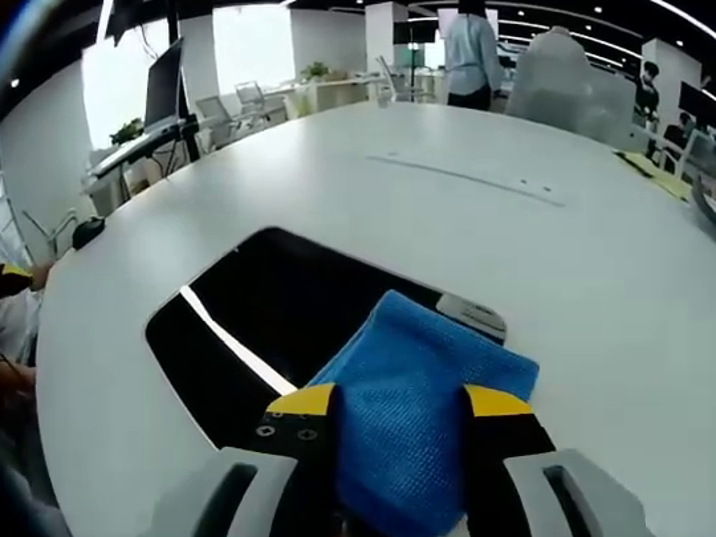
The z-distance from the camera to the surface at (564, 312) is 15 cm.
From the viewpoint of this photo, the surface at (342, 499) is 8 cm away.
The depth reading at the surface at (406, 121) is 61 cm.
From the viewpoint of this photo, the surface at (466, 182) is 32 cm away.
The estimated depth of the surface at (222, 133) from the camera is 236 cm.
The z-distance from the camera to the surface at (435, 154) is 40 cm.
